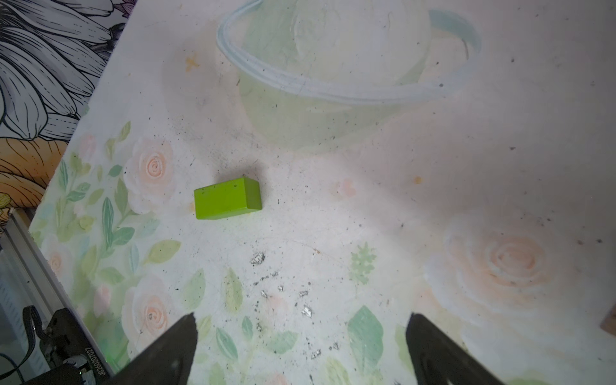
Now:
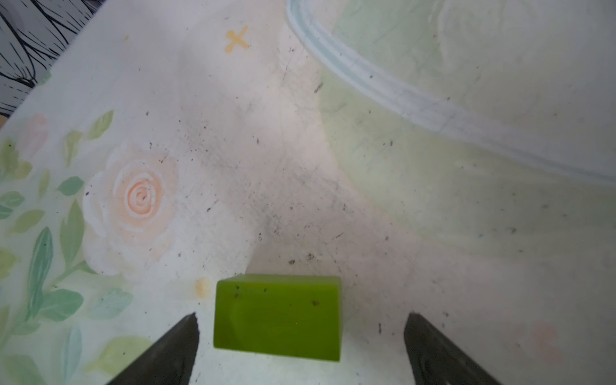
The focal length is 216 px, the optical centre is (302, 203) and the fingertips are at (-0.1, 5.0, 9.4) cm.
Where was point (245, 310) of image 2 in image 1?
[207, 198]
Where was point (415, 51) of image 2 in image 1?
[284, 50]
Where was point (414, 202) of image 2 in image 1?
[289, 134]
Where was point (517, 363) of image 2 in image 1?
[337, 200]
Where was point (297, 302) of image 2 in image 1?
[228, 188]
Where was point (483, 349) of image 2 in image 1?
[323, 198]
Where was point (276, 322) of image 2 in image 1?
[220, 199]
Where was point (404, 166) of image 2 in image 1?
[283, 117]
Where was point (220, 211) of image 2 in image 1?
[197, 163]
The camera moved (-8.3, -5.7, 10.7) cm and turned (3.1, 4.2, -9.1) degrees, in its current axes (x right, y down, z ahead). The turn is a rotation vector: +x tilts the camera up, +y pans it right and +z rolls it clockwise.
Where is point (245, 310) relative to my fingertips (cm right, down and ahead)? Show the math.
In image 1: (207, 198)
Lens distortion: small
Without the rotation = (207, 198) rotated by (-3.1, -4.2, 9.1) degrees = (189, 193)
Parallax in y = 193 - 310 = -117 px
Pixels from centre = 193 - 203 = -10 px
Depth = (focal length × move down - pixels from centre × move ahead) / parallax = (216 × (-5.7) - (-10) × 10.7) / (-117) = (-1231.2 - (-107)) / (-117) = -1124.2 / (-117) = 9.6 cm
Right of the camera ≈ -2.5 cm
Down from the camera ≈ 4.4 cm
From the fingertips = (right, down, depth) - fingertips = (-2.5, 4.4, 9.6) - (-0.1, 5.0, 9.4) = (-2.4, -0.6, 0.2) cm
Would closing now pinch that exact spot? maybe
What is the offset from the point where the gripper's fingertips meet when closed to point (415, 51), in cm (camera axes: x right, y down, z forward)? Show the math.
In image 1: (284, 50)
Lens distortion: small
Without the rotation = (284, 50) rotated by (-3.1, -4.2, 9.1) degrees = (292, 64)
Parallax in x = 292 - 415 = -123 px
Pixels from centre = 292 - 302 = -10 px
Depth = (focal length × move right - pixels from centre × move ahead) / parallax = (216 × (-8.3) - (-10) × 10.7) / (-123) = (-1792.8 - (-107)) / (-123) = -1685.8 / (-123) = 13.7 cm
Right of the camera ≈ 7.2 cm
Down from the camera ≈ -9.1 cm
From the fingertips = (right, down, depth) - fingertips = (7.2, -9.1, 13.7) - (-0.1, 5.0, 9.4) = (7.3, -14.1, 4.3) cm
Would closing now pinch that exact spot? no
